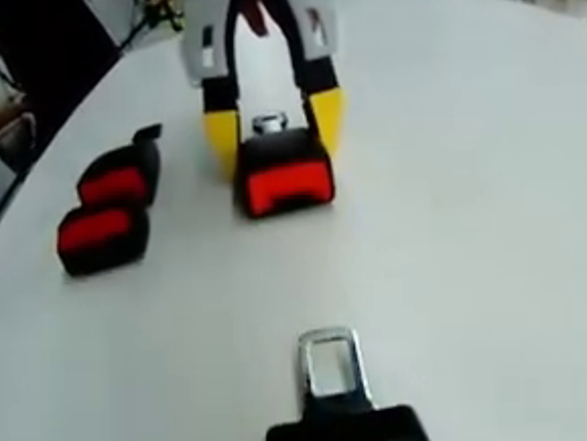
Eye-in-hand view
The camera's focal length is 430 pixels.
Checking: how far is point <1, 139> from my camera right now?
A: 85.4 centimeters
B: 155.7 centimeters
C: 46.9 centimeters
B: 155.7 centimeters

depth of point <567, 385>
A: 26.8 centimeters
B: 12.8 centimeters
B: 12.8 centimeters

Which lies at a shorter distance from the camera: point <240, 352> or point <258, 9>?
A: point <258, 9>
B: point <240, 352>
B: point <240, 352>

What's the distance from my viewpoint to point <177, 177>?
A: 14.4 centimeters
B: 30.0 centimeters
B: 30.0 centimeters

